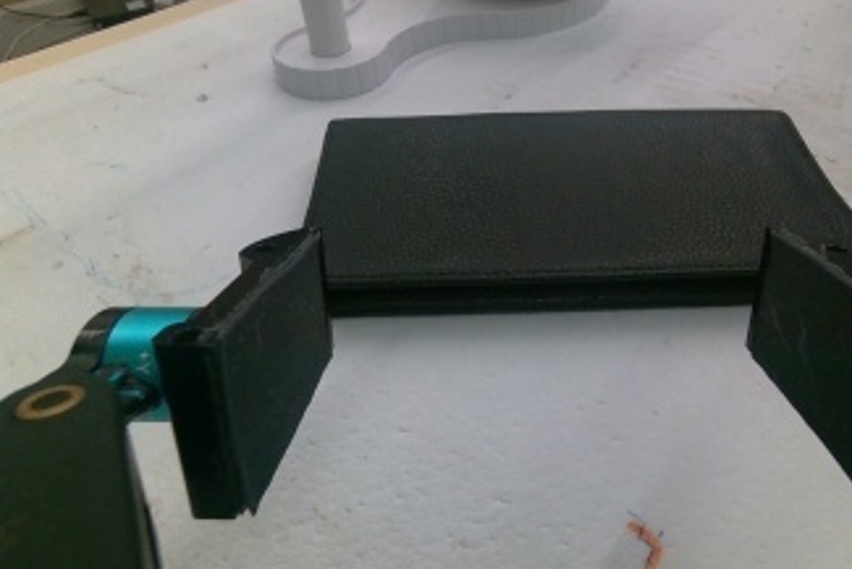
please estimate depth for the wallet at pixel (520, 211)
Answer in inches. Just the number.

7.6

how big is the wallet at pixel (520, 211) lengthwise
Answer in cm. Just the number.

18.7

